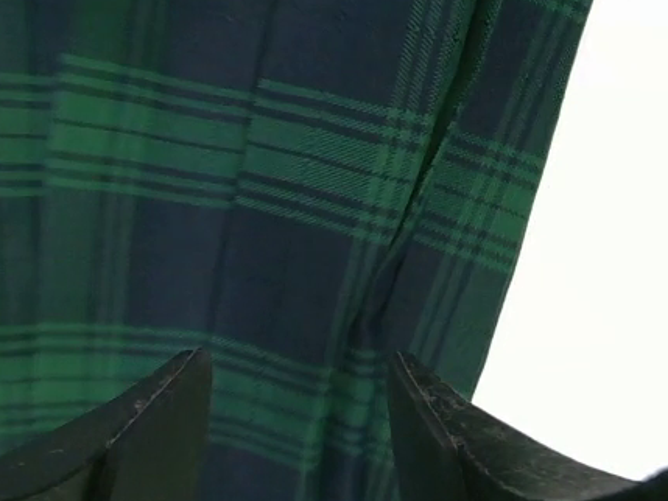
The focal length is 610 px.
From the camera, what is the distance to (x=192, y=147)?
199mm

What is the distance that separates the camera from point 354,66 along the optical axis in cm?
19.0

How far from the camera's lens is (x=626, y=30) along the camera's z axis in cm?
21.8

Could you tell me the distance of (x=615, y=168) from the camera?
8.70 inches

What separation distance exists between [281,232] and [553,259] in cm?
10.0

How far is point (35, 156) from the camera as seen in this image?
7.64 inches

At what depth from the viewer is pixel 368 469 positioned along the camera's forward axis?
0.694 ft

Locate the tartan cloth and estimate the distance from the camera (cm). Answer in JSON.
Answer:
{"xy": [207, 148], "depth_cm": 19.9}

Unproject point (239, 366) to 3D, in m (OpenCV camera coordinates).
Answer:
(-0.033, 0.040, 0.207)

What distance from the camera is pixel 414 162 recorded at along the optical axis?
195 millimetres

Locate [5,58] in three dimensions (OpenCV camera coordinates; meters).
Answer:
(-0.101, -0.059, 0.188)

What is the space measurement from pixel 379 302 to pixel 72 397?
0.370 ft

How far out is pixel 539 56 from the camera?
0.645 feet

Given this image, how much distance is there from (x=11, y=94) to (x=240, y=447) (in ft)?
0.452

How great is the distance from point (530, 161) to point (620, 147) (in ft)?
0.143
